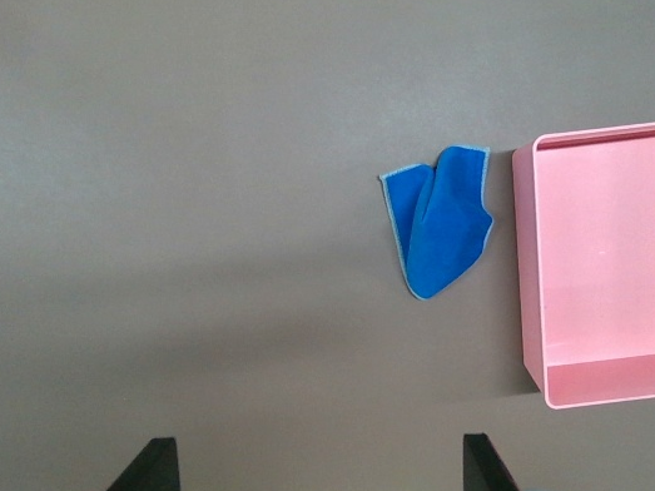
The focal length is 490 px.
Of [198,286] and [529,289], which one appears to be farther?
[198,286]

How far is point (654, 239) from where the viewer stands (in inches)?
24.36

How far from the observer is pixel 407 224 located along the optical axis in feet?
2.079

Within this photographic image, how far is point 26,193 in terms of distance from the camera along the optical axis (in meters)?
0.658

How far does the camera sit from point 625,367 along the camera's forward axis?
618 mm

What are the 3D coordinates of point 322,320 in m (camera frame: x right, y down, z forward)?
(-0.006, 0.102, 0.661)

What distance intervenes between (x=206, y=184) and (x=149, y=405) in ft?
1.065

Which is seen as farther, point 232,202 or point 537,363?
point 232,202

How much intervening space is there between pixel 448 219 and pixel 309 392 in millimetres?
308

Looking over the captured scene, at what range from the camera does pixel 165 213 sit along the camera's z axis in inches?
25.66

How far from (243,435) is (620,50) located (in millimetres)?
717

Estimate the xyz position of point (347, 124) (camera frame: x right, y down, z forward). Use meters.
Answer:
(0.026, -0.153, 0.623)

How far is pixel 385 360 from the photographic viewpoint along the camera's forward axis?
665mm

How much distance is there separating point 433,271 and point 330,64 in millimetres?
290

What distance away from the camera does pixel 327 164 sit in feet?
2.072

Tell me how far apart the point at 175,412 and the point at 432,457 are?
37.5cm

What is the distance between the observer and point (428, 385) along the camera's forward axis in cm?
66.6

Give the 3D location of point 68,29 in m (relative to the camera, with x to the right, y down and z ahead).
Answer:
(-0.320, -0.267, 0.625)

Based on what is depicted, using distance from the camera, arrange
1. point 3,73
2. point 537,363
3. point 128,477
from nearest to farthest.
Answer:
point 128,477, point 537,363, point 3,73

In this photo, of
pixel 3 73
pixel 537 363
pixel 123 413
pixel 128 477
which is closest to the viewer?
pixel 128 477

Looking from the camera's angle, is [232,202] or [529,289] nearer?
[529,289]

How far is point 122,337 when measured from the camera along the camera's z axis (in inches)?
26.77

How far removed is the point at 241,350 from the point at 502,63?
509 mm
